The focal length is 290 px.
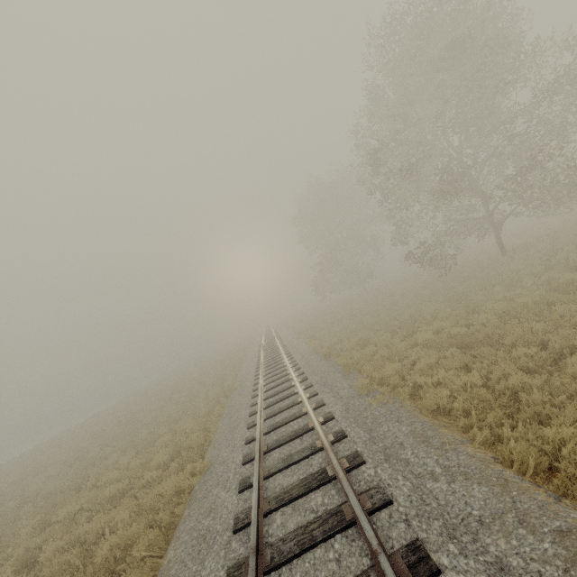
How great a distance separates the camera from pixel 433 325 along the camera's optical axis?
40.4ft

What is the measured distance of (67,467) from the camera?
1692 cm

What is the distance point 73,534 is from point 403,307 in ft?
58.9

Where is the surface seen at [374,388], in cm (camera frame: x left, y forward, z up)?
(-253, 846, -292)

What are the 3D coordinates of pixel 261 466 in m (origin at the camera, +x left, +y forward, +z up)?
(0.61, 6.35, -3.92)

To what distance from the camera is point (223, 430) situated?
10.6 m

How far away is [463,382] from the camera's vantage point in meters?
6.99

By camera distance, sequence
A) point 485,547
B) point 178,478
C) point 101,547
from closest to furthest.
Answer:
point 485,547, point 101,547, point 178,478

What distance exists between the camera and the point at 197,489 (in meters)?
7.14

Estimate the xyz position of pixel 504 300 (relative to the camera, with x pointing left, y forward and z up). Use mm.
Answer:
(-8531, 11398, -481)

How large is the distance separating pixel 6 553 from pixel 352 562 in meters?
11.9

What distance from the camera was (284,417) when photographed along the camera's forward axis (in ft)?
28.0

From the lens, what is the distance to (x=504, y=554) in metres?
2.97

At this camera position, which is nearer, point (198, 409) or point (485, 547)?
point (485, 547)

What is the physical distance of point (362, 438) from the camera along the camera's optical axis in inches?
231

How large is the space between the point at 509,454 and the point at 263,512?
156 inches

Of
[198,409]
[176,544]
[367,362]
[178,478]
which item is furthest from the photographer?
[198,409]

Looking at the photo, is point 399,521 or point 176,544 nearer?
point 399,521

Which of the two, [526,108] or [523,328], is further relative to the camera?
[526,108]

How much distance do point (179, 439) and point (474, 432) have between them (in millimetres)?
11623

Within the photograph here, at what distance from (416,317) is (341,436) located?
35.7 feet
